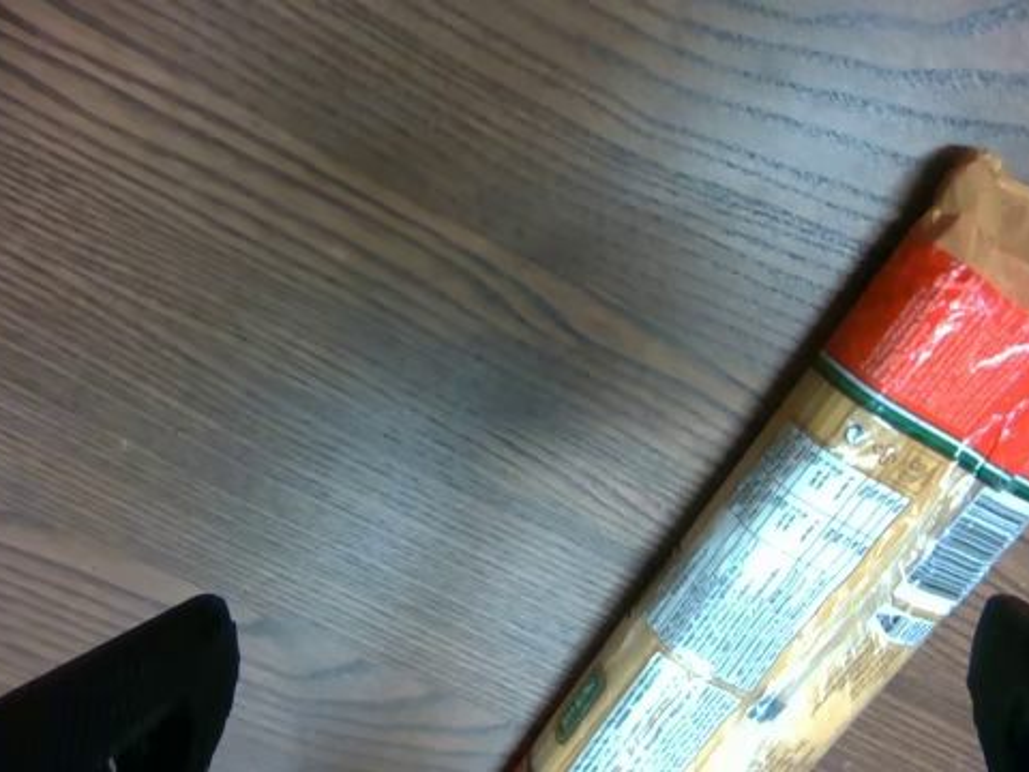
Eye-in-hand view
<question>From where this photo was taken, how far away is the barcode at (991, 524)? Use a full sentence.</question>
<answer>The barcode at (991, 524) sits 7.9 inches from the camera.</answer>
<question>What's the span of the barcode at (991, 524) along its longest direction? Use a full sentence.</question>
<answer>The span of the barcode at (991, 524) along its longest direction is 1.5 inches.</answer>
